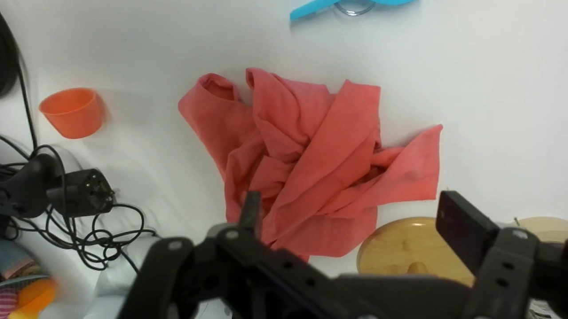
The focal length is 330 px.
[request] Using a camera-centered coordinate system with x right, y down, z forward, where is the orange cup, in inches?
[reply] (-9.3, -2.1, 14.3)
